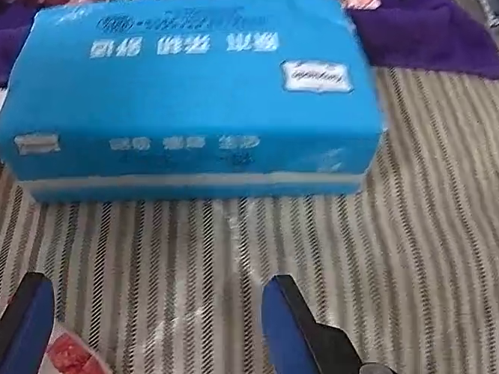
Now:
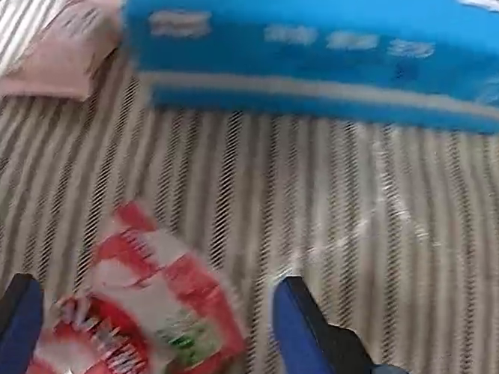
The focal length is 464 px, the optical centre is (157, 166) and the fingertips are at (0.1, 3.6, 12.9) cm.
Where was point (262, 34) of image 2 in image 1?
[109, 145]
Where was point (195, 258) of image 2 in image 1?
[72, 336]
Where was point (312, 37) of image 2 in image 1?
[148, 145]
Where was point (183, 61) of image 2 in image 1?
[52, 170]
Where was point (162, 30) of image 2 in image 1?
[26, 149]
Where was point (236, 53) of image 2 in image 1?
[91, 161]
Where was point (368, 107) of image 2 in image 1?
[219, 189]
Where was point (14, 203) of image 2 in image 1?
out of view
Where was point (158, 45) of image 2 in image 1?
[27, 160]
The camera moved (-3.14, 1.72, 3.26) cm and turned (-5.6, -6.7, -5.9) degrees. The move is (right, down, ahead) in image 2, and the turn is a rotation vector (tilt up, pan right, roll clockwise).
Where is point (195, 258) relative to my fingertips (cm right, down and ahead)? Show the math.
Same point in image 1: (72, 336)
Lens distortion: too large to triangulate
Estimated depth ≈ 14.9 cm
Right of the camera = (x - centre x) * depth / focal length = (195 - 157) * 14.9 / 464 = 1.2 cm
Down from the camera = (y - centre y) * depth / focal length = (258 - 166) * 14.9 / 464 = 3.0 cm
Offset = (right, down, depth) - fingertips = (1.2, 3.0, 14.9) - (0.1, 3.6, 12.9) = (1.1, -0.6, 2.0) cm
Is that point where the fingertips would close? no
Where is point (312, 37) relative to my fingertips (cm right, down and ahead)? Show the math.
Same point in image 1: (148, 145)
Lens distortion: too large to triangulate
Estimated depth ≈ 14.1 cm
Right of the camera ≈ 5.0 cm
Down from the camera ≈ -4.2 cm
Offset = (right, down, depth) - fingertips = (5.0, -4.2, 14.1) - (0.1, 3.6, 12.9) = (4.9, -7.8, 1.2) cm
Is that point where the fingertips would close? no
